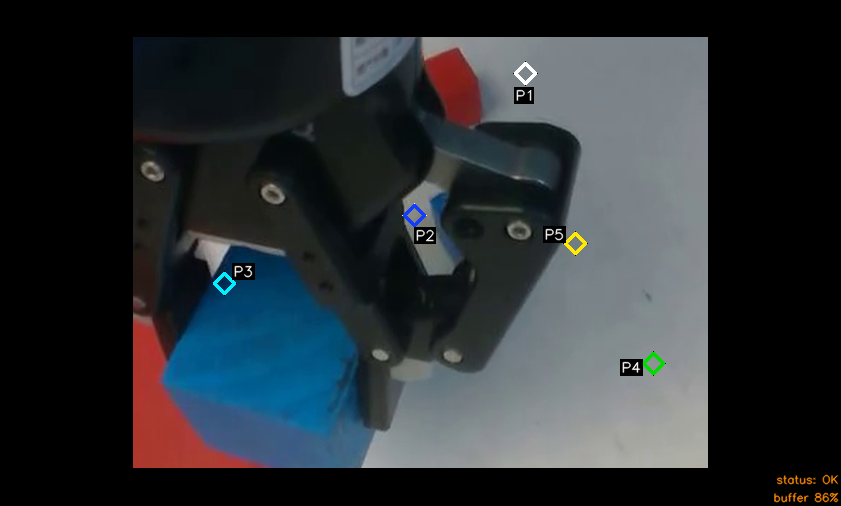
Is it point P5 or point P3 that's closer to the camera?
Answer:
point P3
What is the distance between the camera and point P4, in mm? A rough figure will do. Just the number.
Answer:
358
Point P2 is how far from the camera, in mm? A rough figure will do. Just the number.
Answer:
410
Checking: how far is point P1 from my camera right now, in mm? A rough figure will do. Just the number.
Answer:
449
